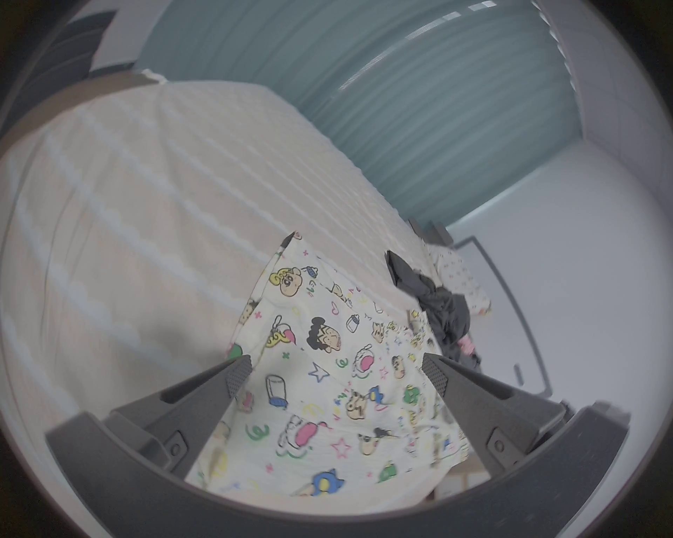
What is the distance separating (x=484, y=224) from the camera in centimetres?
145.7

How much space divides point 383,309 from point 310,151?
58.8 centimetres

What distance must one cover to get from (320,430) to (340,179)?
2.396ft

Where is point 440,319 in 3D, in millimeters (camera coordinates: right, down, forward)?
(356, 171, 555)

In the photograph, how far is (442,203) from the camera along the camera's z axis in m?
1.590

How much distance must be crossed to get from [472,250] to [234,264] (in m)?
1.898

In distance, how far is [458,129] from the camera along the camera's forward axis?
102.1 centimetres

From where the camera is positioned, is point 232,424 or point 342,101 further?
point 342,101

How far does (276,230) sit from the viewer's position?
0.274 m

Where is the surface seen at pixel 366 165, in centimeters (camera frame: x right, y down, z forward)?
(24.5, -82.9, 131.9)

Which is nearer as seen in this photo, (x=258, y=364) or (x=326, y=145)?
(x=258, y=364)

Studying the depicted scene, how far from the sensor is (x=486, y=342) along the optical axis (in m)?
1.021

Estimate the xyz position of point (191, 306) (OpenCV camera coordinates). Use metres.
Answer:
(-0.132, 0.034, 0.138)

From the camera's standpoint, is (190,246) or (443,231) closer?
(190,246)

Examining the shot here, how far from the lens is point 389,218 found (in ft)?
3.200

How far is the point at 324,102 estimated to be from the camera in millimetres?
959

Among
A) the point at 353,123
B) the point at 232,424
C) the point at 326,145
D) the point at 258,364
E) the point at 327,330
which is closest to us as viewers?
the point at 232,424

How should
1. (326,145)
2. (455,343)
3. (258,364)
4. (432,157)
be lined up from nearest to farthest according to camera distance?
(258,364)
(455,343)
(326,145)
(432,157)

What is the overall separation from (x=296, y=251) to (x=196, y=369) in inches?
7.34

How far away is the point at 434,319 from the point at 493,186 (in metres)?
1.796

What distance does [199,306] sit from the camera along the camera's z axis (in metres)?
0.145

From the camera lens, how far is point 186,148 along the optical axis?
20.1cm

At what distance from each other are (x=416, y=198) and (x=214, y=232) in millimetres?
1754
